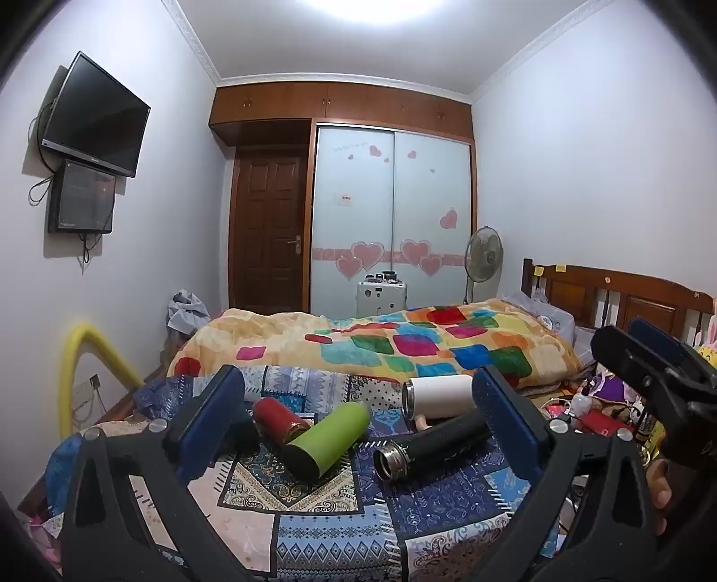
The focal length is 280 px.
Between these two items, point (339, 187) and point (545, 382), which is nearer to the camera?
point (545, 382)

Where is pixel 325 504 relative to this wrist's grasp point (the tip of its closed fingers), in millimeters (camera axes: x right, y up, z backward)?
(-42, -238, -135)

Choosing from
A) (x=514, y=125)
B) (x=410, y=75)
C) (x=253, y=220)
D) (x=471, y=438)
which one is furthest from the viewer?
(x=253, y=220)

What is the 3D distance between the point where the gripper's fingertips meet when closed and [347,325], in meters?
1.159

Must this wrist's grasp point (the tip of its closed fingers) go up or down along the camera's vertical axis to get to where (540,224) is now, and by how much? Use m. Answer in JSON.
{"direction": "up", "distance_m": 0.460}

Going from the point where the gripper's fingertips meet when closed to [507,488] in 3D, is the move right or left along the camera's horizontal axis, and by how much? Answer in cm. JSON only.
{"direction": "right", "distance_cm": 20.8}

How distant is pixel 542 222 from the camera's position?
150.2 centimetres

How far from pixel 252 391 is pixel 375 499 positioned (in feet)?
1.533

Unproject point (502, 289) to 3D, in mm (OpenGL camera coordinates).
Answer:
(1160, -12, -2021)

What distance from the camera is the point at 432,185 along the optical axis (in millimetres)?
2308

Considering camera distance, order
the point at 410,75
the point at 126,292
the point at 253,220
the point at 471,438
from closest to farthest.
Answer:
1. the point at 471,438
2. the point at 126,292
3. the point at 410,75
4. the point at 253,220

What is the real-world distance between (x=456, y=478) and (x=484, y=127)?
268.5cm

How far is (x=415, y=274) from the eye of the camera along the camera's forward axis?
7.854 ft

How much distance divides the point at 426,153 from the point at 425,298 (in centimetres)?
133.7

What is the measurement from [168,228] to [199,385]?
4.793 feet

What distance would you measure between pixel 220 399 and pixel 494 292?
2358mm

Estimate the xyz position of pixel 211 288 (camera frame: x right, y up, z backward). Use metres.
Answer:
(-1.487, -0.002, -2.510)

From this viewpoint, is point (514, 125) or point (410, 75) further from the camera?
point (410, 75)

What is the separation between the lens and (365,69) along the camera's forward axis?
1.896 metres

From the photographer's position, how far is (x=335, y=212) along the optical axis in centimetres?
226.7

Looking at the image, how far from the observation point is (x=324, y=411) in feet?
2.122

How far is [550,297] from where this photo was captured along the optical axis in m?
1.410

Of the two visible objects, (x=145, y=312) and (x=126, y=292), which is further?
(x=145, y=312)

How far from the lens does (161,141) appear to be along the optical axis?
4.205 feet

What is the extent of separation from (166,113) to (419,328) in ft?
6.791

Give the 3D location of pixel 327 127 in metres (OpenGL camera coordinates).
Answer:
(-0.275, 1.432, -2.144)

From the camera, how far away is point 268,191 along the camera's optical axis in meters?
2.716
